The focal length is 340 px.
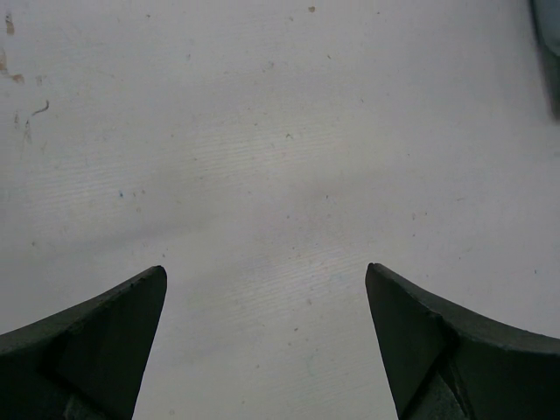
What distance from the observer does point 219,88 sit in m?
0.31

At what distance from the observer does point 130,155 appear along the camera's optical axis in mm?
291

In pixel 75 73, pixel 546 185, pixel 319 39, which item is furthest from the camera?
pixel 546 185

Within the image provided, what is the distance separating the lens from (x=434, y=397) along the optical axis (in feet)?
0.28

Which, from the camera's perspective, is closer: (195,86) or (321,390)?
(195,86)

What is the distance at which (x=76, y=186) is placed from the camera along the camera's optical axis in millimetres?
281

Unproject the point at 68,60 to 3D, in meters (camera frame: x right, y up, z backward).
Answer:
(-0.178, 0.125, -0.276)

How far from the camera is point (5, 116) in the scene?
0.27 m

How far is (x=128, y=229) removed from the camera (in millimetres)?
293

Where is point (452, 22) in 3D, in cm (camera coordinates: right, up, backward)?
(18.2, 20.8, -36.7)

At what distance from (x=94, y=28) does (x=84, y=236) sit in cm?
17.4

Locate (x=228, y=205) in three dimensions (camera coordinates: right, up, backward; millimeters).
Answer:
(-52, 7, -314)

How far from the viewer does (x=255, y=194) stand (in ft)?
1.05

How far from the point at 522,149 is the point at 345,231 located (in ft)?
0.81

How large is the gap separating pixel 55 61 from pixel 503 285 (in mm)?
507

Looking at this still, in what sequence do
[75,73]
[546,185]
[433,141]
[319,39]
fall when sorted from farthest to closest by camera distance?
[546,185] > [433,141] > [319,39] > [75,73]

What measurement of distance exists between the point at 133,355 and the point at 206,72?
25.9 cm

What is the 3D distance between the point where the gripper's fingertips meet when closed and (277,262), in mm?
181

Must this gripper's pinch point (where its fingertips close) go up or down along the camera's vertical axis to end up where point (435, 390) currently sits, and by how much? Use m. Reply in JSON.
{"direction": "down", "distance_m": 0.021}

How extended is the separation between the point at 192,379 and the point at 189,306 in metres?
0.07

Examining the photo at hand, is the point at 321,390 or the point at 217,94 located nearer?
the point at 217,94

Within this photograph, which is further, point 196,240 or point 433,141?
point 433,141

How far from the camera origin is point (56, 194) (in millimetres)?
278

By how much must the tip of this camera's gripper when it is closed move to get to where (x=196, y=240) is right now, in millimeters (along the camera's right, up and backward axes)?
(-72, 0, -159)

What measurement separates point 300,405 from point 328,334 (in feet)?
0.25

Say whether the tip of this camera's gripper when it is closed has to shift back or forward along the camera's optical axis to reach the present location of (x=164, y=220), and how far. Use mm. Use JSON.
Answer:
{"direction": "forward", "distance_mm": 152}

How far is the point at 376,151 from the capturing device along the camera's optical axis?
35.0 centimetres
